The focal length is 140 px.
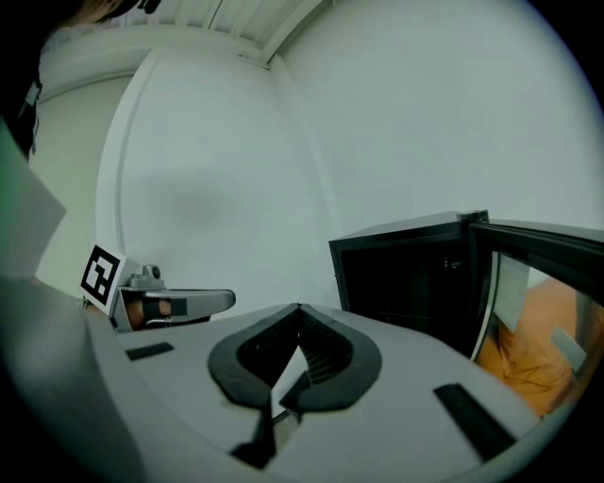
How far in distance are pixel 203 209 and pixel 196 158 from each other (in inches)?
9.82

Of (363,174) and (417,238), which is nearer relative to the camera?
(417,238)

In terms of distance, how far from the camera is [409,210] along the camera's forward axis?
522 mm

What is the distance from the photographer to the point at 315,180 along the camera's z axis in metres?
0.827

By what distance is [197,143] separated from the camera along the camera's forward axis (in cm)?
50.4

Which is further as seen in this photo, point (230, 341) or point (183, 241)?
point (183, 241)

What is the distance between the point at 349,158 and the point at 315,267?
644 millimetres

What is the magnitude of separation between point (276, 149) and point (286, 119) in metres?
0.370

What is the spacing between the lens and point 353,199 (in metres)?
0.701

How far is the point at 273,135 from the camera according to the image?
30.99 inches

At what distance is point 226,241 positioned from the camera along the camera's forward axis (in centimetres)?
56.0

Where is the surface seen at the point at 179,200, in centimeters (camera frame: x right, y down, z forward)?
(-47.9, -14.3, 45.1)

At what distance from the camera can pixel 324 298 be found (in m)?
0.850

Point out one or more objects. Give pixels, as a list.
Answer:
- open fridge (406, 284)

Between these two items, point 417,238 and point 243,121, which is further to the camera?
point 243,121

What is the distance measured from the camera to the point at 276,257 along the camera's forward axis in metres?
0.697

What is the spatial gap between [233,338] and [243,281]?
59.0cm

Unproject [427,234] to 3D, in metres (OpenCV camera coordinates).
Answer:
(0.264, -0.005, 0.239)
